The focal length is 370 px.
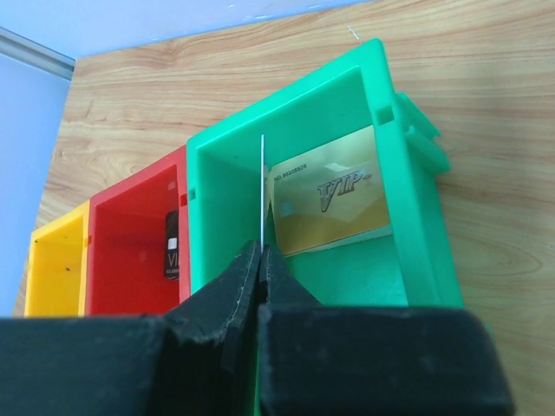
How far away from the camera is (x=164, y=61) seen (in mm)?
404

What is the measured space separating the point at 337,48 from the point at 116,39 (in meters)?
0.32

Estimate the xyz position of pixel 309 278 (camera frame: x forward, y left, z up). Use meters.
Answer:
(0.238, -0.020, -0.045)

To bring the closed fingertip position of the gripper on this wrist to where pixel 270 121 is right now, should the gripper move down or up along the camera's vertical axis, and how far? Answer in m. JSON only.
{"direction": "up", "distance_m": 0.060}

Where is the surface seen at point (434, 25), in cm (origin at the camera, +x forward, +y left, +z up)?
(21.5, -9.2, 10.7)

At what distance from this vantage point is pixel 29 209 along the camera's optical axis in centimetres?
60.2

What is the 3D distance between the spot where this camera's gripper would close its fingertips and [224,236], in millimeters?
59

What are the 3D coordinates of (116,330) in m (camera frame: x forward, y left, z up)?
(0.033, 0.014, -0.011)

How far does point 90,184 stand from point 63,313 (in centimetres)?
18.1

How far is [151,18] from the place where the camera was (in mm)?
367

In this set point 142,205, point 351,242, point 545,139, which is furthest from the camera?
point 142,205

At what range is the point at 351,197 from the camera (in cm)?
19.7

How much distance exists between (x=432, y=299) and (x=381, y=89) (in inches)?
3.10

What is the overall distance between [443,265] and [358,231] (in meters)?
0.04

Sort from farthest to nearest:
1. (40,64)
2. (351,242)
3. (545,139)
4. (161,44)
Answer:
(40,64) → (161,44) → (351,242) → (545,139)

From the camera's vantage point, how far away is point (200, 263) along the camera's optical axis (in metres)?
0.19

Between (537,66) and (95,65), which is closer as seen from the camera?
(537,66)

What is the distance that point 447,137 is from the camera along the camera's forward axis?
200mm

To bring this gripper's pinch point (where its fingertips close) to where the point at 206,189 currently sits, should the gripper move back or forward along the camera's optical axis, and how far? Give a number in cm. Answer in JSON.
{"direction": "forward", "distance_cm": 5.4}

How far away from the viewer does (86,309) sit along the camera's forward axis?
0.26 meters

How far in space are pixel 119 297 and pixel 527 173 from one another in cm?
27.0

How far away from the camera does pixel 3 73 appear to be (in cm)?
55.3

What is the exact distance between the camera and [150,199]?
0.897ft

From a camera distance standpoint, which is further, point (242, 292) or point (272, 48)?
point (272, 48)

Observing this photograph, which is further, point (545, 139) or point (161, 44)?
point (161, 44)

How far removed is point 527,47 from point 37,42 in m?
0.64

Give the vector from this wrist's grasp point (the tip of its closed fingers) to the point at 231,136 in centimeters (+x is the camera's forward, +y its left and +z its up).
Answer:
(4.8, 1.8, 5.5)
